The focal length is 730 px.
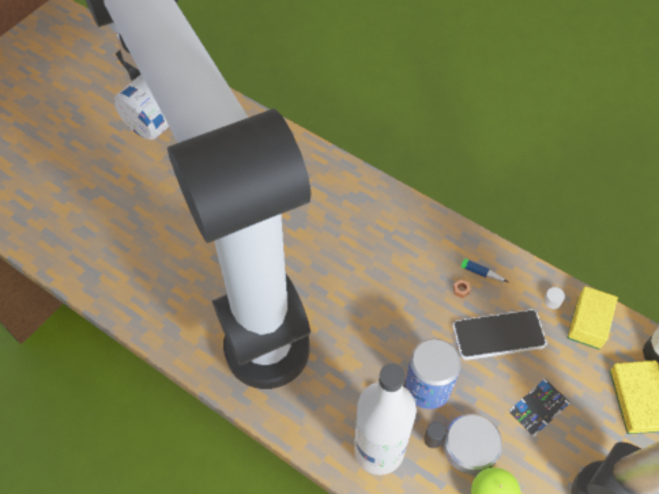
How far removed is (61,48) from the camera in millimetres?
1556

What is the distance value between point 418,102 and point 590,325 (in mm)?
1629

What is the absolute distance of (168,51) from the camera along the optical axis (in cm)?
82.8

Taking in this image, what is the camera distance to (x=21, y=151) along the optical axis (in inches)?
55.57

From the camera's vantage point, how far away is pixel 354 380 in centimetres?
116.2

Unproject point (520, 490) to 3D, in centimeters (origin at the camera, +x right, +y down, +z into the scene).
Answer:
(28.3, 36.1, 106.8)

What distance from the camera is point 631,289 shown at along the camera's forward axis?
7.372ft

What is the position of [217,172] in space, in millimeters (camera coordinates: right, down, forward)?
(-106, -70, 698)

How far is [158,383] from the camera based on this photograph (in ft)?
6.890

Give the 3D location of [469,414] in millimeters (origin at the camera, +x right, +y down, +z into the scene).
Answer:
(211, 253, 1097)

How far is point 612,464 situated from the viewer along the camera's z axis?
0.968 m

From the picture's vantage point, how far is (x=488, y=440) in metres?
1.073

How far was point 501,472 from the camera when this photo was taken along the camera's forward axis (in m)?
1.025
